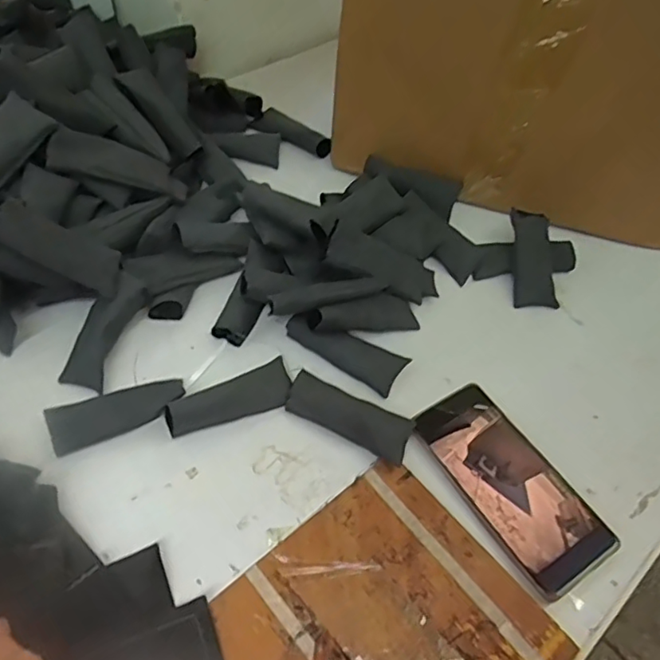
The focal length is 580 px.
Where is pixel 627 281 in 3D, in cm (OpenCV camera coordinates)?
(29.7, -4.8, 58.2)

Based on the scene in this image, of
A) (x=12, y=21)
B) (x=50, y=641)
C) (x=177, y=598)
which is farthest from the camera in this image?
(x=12, y=21)

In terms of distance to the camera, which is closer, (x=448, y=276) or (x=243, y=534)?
(x=243, y=534)

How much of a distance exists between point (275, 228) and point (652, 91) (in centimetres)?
39.6

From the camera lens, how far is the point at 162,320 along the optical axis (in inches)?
20.71

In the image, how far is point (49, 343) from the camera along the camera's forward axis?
50.6 centimetres

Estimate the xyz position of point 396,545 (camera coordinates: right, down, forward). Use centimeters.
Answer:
(4.7, 15.2, 41.0)

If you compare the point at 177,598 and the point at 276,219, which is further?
the point at 276,219

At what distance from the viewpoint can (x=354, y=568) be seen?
39.5 cm

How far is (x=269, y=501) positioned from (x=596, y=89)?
0.538m

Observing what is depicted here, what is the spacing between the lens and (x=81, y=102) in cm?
54.1

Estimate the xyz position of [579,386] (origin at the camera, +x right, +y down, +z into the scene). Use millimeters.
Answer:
(221, 50, 515)

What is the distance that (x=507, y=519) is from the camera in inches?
16.72

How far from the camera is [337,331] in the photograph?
0.508 m

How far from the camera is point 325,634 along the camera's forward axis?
14.65 inches

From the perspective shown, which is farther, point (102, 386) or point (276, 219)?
point (276, 219)

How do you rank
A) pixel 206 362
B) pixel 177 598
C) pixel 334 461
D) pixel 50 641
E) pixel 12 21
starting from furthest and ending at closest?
pixel 12 21, pixel 206 362, pixel 334 461, pixel 177 598, pixel 50 641

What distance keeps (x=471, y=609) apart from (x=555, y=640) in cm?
5.7

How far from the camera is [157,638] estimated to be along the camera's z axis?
0.361m

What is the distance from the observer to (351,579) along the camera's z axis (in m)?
0.391

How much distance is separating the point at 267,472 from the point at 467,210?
35.7 cm

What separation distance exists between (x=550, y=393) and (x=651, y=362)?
0.142 meters

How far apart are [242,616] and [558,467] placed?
0.857 feet
